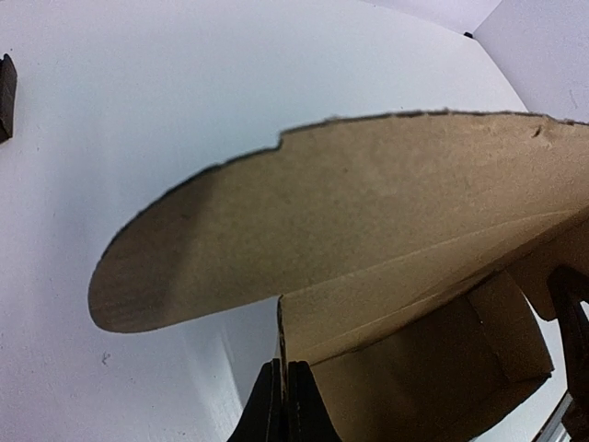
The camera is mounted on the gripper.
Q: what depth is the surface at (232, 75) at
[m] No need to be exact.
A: 0.28 m.
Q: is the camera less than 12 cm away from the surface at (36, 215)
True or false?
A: False.
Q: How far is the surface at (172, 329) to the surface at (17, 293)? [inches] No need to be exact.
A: 4 in.
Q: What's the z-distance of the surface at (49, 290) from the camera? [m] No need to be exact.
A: 0.16 m.
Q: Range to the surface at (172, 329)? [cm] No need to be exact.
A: 18 cm.
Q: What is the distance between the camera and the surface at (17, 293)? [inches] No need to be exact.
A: 6 in.
